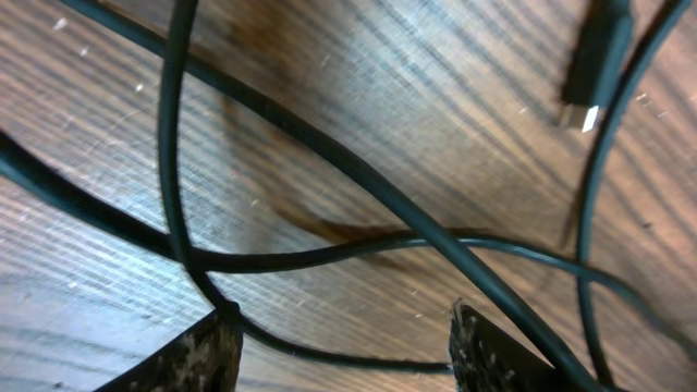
Calculate the gripper-frame translation, excluding approach, that aligns the gripper with the plug. -> 0.066 m to the right and 0.057 m up, then it's aligned.
Find the distance between the plug and the camera. -> The plug sits about 0.095 m away.
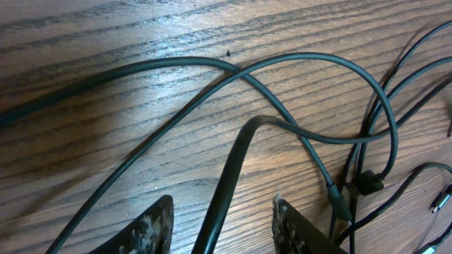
Find the distance between the small plug at 337,202 and the camera. -> The small plug at 337,202 sits about 0.175 m away.
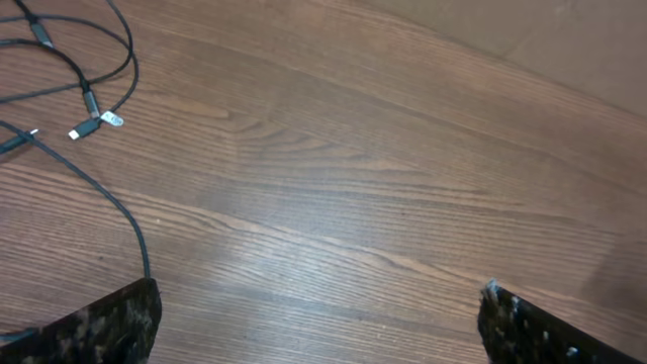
Find the distance between the small plug at 86,127 and the camera. -> The small plug at 86,127 sits about 0.337 m away.
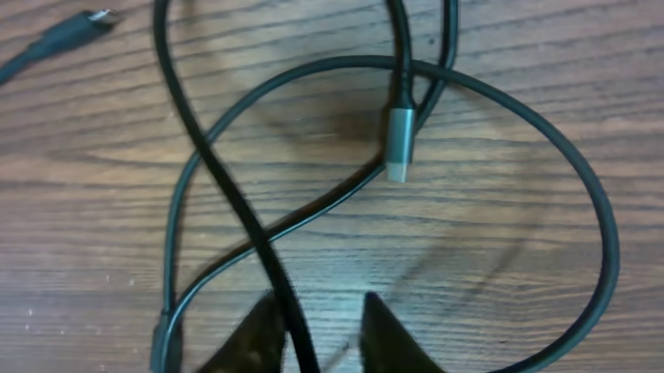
Find the distance between the small plug at 399,145 and the camera. -> The small plug at 399,145 sits about 0.134 m away.
